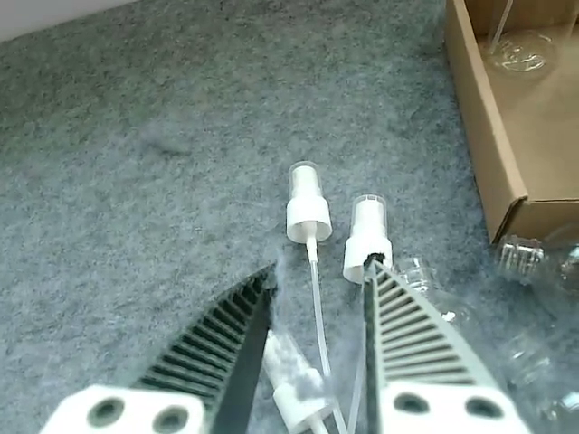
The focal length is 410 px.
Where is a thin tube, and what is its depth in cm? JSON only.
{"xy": [338, 416], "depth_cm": 17.3}
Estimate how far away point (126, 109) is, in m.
0.298
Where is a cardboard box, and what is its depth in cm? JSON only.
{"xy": [521, 122], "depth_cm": 22.3}
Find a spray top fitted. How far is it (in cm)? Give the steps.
Location: (368, 235)
Opposite edges: (350, 237), (390, 241)
Size in the image = sqrt((390 - 350)^2 + (241 - 237)^2) = 40 px
Actual size ≈ 1.9 cm
Distance = focal length * actual size / size in the image = 410 * 1.9 / 40 = 19.5 cm
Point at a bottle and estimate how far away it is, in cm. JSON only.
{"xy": [545, 266], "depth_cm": 17.1}
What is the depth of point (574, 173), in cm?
20.3
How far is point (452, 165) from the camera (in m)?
0.220
